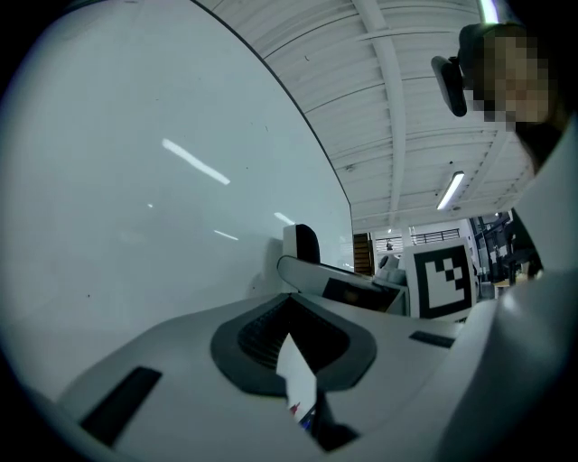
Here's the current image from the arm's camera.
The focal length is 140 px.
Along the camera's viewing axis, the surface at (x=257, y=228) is 0.164 meters out.
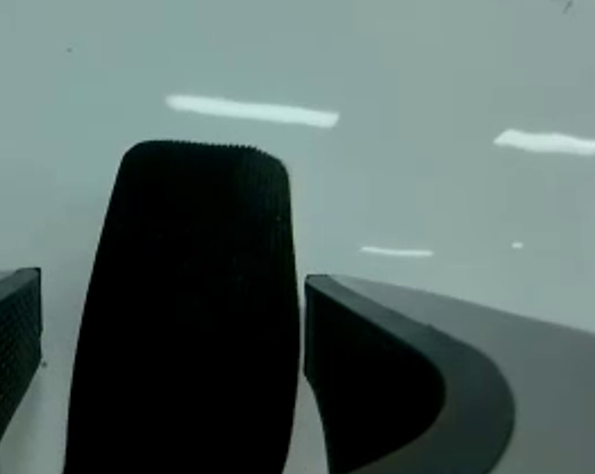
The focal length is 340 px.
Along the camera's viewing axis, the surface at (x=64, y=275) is 0.104 meters out.
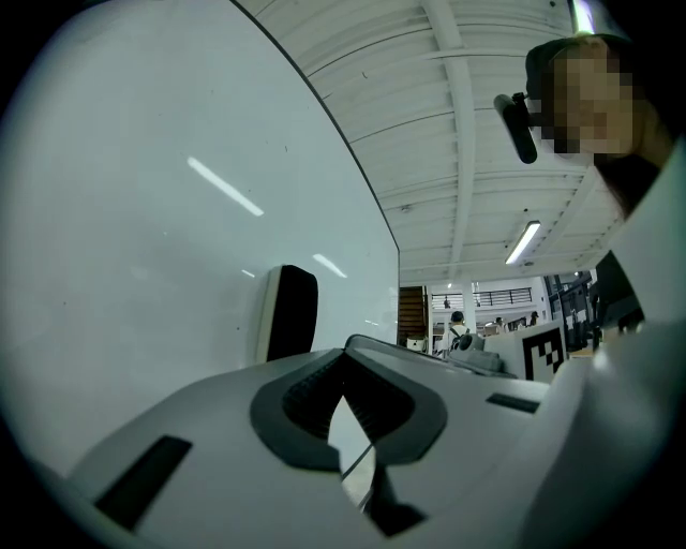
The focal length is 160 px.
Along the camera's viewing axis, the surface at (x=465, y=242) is 2.106 meters out.
